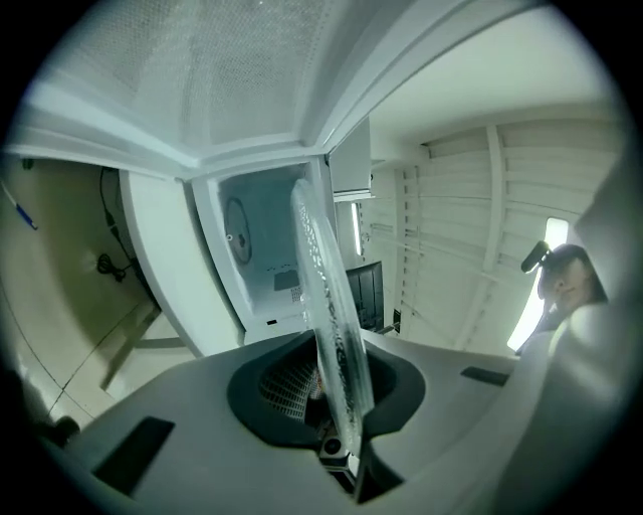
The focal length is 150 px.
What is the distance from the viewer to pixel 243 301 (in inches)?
11.47

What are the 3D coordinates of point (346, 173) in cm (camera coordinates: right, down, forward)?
(13.3, -48.5, 82.0)

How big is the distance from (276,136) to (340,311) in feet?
0.652

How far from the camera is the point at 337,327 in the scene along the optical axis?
8.6 centimetres

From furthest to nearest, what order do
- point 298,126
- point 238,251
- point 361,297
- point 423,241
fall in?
point 423,241 → point 361,297 → point 238,251 → point 298,126

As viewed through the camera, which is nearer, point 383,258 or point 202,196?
point 202,196

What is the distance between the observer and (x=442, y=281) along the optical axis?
2.022 m

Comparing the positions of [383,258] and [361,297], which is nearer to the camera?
[361,297]

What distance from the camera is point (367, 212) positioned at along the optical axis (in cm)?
363.2

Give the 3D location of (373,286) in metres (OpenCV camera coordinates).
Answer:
(0.471, 0.285, 1.380)

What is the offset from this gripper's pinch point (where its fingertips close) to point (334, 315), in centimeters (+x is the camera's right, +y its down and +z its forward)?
(-0.1, -1.7, -2.1)

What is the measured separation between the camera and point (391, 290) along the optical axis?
10.903 ft

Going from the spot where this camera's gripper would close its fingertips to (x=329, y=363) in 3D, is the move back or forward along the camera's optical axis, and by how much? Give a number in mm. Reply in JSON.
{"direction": "back", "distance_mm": 21}

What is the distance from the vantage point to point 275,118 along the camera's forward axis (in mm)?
113

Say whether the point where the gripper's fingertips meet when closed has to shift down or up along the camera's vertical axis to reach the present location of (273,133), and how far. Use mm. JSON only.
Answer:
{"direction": "up", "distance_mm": 194}

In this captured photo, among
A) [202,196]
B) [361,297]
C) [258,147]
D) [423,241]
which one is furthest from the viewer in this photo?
[423,241]

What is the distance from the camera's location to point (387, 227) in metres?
3.044

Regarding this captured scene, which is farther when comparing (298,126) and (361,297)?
(361,297)

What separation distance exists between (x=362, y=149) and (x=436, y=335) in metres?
3.163

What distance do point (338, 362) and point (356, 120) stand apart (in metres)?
0.210

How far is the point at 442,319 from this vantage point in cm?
208.5

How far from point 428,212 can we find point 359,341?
2.615 m

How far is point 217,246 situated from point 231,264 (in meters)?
0.042

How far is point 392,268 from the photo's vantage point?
3140mm

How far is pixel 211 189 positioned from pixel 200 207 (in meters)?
0.036

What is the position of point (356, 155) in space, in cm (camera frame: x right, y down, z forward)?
(19.1, -58.9, 78.2)

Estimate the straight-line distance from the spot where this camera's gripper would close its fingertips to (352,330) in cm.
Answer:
2.8
